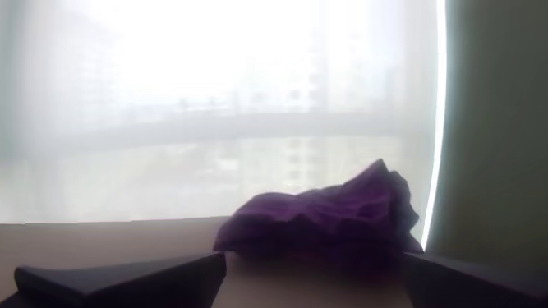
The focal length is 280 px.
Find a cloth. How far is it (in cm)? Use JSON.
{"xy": [340, 225], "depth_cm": 35.5}
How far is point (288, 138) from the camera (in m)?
0.768
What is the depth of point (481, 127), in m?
0.656
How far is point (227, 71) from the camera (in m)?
0.685
